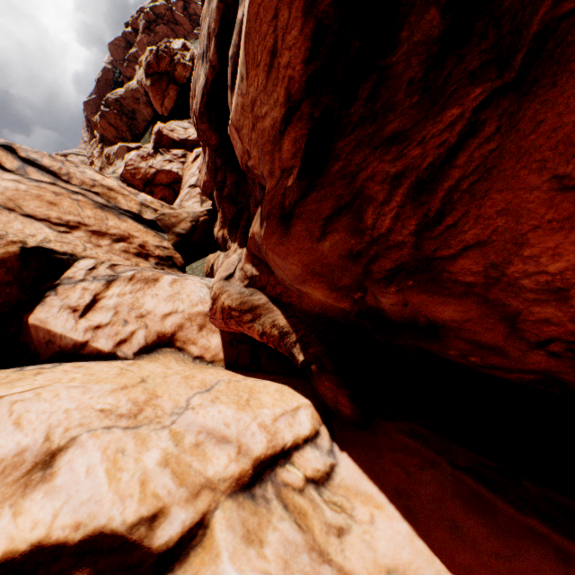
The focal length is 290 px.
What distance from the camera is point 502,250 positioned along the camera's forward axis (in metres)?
3.78

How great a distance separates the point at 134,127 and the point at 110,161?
1997 centimetres

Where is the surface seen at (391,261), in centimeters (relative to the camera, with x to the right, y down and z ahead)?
(185, -46, 513)

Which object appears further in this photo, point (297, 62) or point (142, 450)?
point (142, 450)

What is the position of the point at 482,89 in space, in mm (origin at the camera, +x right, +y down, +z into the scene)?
(2652, -2701, 3920)

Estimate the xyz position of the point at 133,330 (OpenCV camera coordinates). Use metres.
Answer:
(-5.93, 1.64, 11.07)

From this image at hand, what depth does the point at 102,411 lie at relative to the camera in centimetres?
700

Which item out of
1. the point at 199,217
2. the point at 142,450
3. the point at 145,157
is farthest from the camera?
the point at 145,157

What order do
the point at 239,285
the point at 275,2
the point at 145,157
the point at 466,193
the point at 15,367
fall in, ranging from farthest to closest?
the point at 145,157 → the point at 15,367 → the point at 239,285 → the point at 275,2 → the point at 466,193

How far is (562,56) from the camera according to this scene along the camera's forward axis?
10.6ft

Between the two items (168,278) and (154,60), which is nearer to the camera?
(168,278)

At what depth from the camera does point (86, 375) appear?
9.16 m

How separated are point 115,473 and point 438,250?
24.0ft

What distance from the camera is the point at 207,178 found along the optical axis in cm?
1928

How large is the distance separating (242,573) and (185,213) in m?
20.3

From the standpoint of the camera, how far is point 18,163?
52.6 ft

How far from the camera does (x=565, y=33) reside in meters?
3.15

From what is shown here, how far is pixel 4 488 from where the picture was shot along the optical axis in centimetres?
550

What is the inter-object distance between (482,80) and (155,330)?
11.5 m

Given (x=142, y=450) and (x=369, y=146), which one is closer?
(x=369, y=146)

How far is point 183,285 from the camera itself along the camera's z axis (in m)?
12.5

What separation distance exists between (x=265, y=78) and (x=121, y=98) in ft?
301

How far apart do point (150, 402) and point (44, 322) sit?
697 cm
